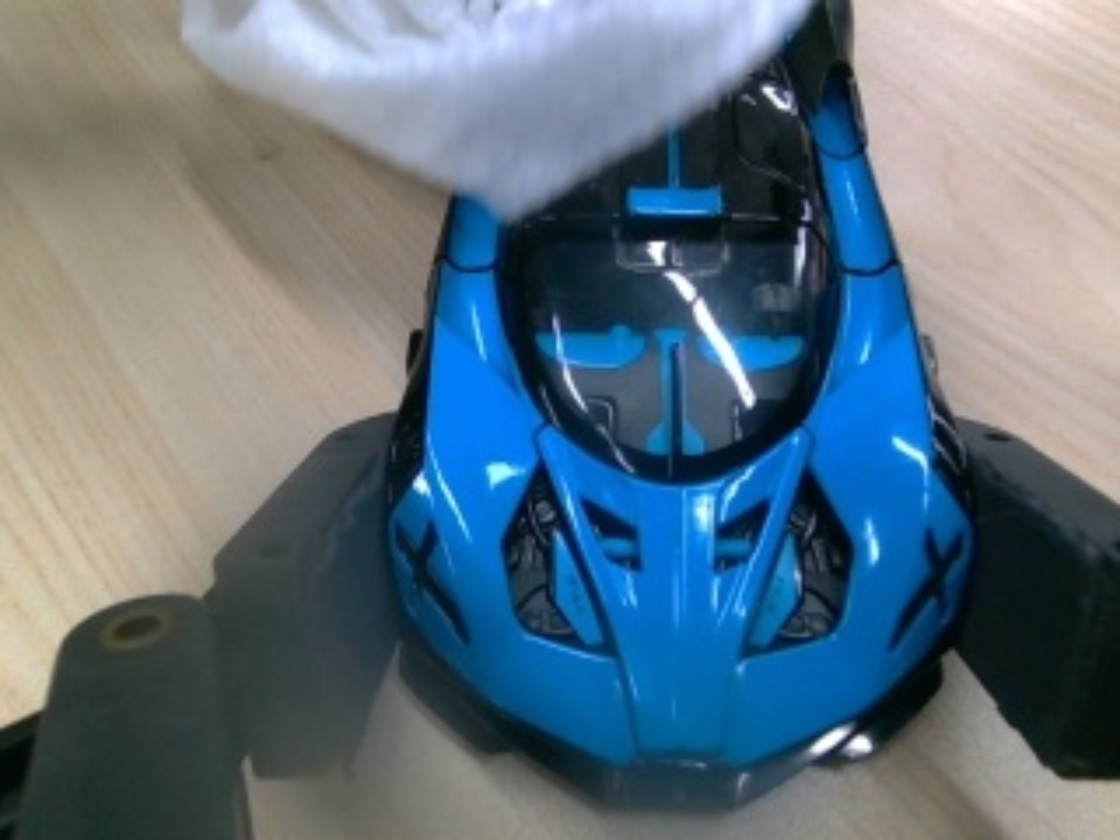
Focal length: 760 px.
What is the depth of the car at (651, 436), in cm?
8.5
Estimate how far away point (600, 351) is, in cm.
9.1
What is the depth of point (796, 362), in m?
0.093
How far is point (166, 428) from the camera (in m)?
0.117
